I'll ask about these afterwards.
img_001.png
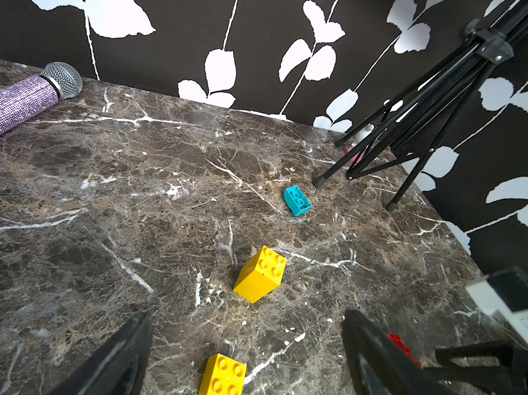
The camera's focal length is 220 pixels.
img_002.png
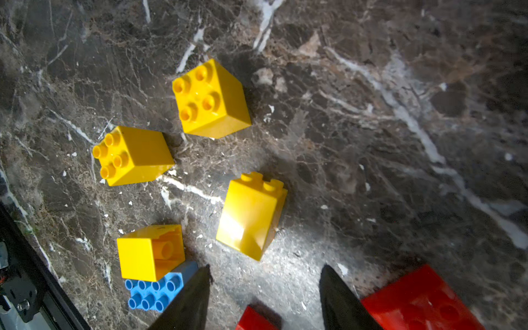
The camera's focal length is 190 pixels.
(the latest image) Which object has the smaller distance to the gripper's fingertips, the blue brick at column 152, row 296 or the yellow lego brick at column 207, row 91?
yellow lego brick

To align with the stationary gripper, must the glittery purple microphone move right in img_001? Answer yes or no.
yes

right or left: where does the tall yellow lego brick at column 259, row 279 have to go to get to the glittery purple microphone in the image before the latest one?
left

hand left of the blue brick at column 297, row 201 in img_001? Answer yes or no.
yes

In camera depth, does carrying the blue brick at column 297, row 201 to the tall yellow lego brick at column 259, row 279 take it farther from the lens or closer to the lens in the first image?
closer

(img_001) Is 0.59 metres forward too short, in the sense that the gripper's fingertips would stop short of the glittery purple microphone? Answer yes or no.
no

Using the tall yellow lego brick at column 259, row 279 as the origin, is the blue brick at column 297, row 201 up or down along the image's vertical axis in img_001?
up

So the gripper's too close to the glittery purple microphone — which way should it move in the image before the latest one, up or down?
down

